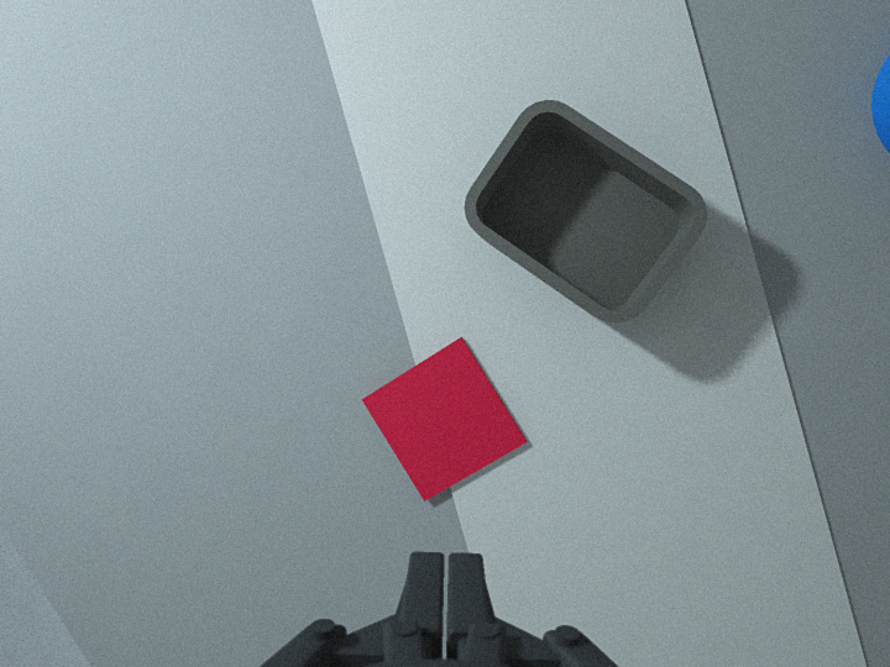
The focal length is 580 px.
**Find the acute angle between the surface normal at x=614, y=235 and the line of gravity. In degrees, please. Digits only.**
0

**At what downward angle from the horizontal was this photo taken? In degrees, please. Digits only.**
80

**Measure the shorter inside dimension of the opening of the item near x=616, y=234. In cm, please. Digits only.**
7.0

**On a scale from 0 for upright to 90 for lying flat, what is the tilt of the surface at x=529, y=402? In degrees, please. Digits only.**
90

